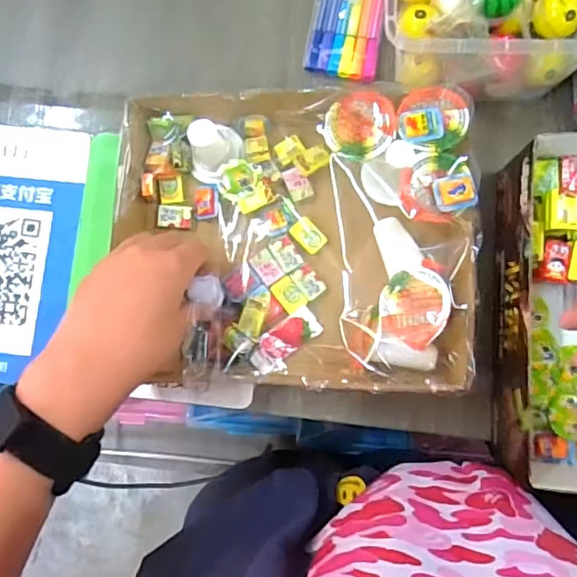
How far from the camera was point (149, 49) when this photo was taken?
451 millimetres

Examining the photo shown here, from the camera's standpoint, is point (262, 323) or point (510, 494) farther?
point (262, 323)

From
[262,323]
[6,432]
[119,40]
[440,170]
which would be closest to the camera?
[6,432]

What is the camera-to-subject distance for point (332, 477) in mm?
363

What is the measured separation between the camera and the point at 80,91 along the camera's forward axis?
44.7cm

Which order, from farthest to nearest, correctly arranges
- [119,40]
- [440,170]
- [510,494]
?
[119,40]
[440,170]
[510,494]

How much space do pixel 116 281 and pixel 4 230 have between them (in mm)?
173

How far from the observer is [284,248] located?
412 mm

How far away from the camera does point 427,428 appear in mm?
403

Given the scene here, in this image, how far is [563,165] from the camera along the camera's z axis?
1.223 ft

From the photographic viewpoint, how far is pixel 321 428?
0.513 meters

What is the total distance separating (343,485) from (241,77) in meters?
0.313

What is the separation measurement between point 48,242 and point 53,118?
101mm

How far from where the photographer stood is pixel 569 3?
13.82 inches

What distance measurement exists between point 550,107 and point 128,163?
314 mm

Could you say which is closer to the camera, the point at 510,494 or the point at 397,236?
the point at 510,494

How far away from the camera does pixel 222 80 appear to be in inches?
17.40

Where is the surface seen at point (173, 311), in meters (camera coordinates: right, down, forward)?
(-0.070, 0.014, 0.341)

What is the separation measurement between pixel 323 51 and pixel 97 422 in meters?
0.312

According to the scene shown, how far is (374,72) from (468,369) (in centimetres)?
23.3

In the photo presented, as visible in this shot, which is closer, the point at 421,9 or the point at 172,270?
the point at 172,270

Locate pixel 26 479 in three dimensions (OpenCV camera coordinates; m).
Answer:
(-0.130, 0.095, 0.278)

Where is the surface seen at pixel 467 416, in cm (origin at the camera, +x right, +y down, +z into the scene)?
(12.7, 9.1, 40.0)
